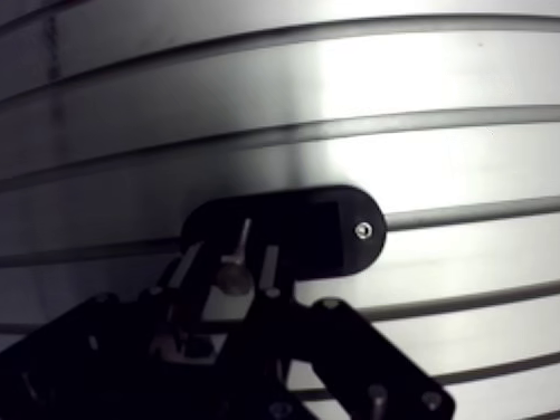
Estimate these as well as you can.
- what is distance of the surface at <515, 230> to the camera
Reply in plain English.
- It's roughly 204 mm from the lens.
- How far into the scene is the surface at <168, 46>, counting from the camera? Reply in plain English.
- That's 208 mm.
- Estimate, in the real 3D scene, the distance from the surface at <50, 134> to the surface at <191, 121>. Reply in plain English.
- Around 91 mm.
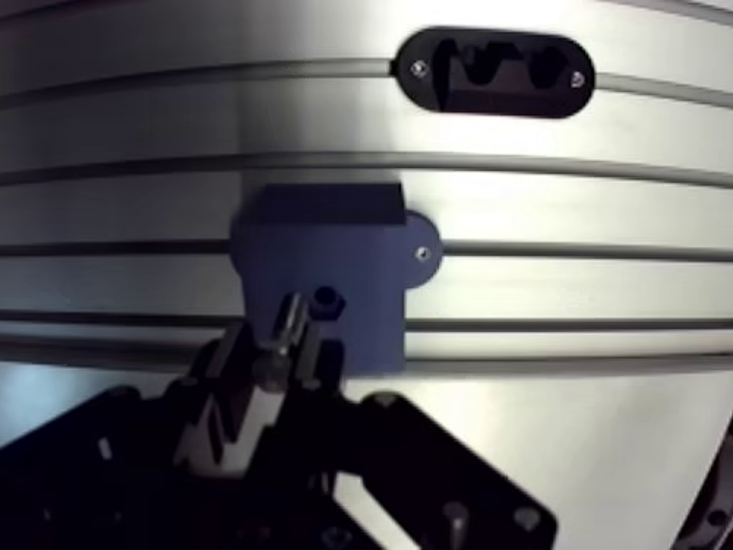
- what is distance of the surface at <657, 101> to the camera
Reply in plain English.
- It's roughly 274 mm from the lens.
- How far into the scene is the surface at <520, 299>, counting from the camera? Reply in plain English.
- That's 326 mm.
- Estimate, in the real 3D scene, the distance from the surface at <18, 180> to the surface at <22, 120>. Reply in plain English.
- Around 41 mm.
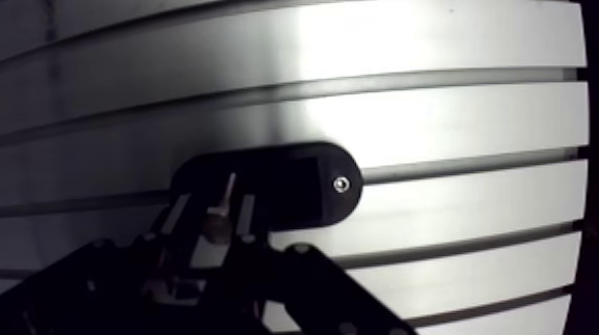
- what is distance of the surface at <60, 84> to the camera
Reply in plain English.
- It's roughly 207 mm from the lens.
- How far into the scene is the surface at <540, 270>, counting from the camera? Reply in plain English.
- That's 225 mm.
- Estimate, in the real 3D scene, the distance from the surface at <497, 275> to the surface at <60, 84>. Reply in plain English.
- Around 298 mm.
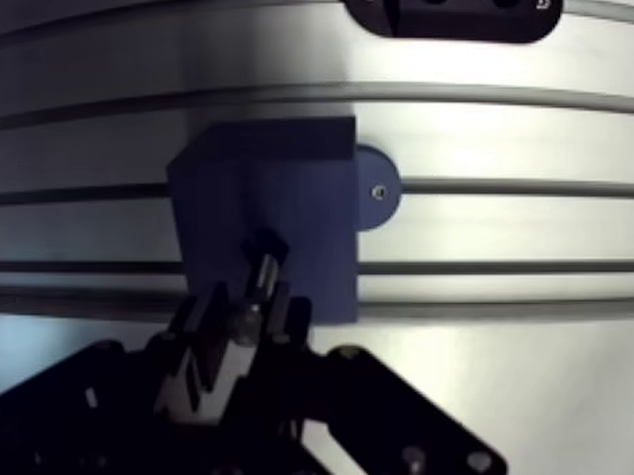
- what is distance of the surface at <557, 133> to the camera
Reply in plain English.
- It's roughly 246 mm from the lens.
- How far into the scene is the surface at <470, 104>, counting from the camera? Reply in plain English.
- That's 245 mm.
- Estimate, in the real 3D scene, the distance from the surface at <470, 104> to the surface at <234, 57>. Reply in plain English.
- Around 120 mm.
